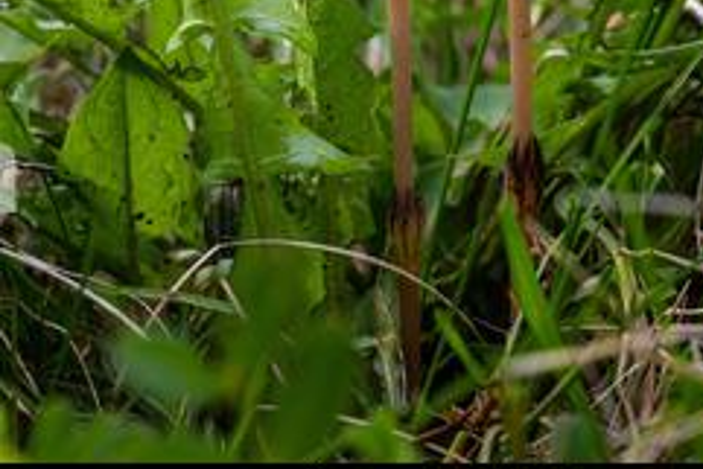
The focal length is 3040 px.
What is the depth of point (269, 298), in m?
0.46
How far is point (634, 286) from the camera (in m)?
0.56
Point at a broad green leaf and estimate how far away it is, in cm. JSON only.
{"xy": [135, 152], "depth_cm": 57.7}
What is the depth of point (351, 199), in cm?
59.0
